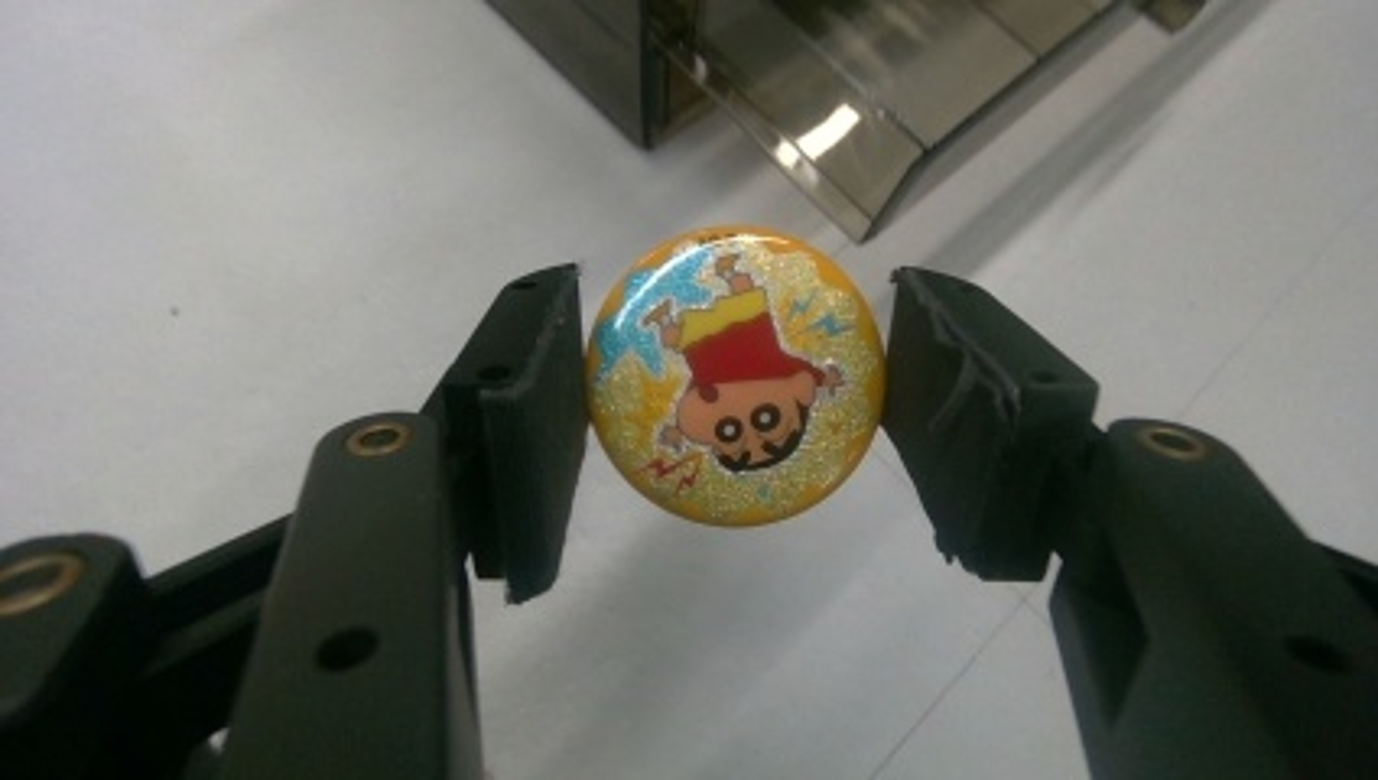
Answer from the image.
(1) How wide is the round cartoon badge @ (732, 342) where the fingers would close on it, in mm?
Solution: Roughly 41 millimetres.
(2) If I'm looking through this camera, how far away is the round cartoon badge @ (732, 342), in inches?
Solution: The depth is 3.7 inches.
